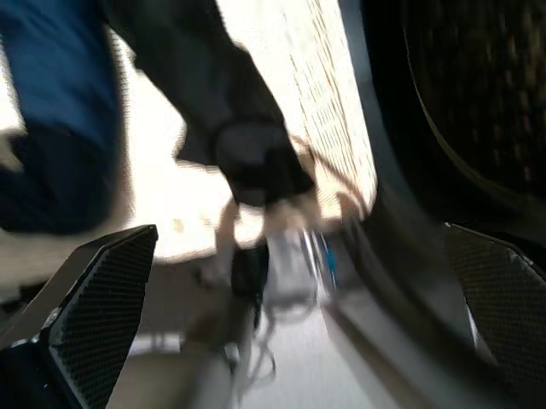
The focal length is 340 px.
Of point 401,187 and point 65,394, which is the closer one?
point 65,394

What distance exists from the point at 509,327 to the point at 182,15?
31.1 centimetres

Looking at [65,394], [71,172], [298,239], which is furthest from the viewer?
[298,239]

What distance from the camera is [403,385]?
11.63 inches

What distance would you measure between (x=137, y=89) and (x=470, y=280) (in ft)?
1.05

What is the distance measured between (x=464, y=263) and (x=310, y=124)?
0.833ft

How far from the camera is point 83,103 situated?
27.5 cm

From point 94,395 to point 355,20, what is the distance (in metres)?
0.36

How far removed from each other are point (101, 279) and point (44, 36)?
29.1 cm

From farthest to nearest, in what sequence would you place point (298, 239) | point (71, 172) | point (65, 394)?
point (298, 239) → point (71, 172) → point (65, 394)

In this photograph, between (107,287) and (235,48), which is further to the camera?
(235,48)

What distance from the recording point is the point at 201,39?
28.6 cm

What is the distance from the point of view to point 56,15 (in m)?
0.27

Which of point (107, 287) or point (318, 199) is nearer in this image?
point (107, 287)

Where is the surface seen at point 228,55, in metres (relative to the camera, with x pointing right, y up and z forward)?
(-0.037, 0.129, 0.290)

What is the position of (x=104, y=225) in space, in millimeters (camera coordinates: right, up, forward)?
(-138, -18, 275)

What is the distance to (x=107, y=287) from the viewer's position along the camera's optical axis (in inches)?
2.94

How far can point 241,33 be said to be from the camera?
342 millimetres

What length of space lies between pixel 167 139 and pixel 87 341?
0.28 m

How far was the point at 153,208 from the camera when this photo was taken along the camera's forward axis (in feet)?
1.02

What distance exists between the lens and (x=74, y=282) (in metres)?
0.07

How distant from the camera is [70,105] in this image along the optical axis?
0.27 meters

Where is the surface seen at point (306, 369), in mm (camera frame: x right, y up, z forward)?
(69, -322, 643)
